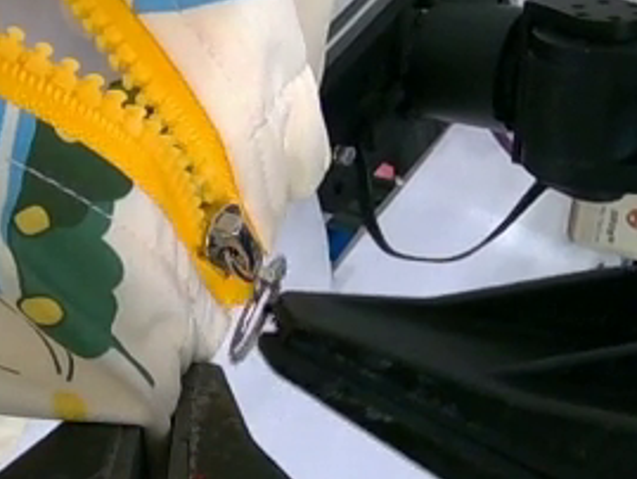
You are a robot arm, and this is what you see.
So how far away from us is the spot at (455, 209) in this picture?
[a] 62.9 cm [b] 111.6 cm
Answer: a
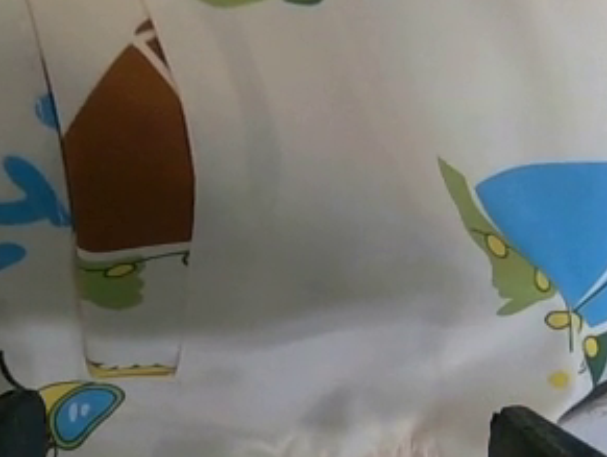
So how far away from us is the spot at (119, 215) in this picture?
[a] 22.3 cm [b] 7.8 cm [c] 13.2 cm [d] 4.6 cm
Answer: c
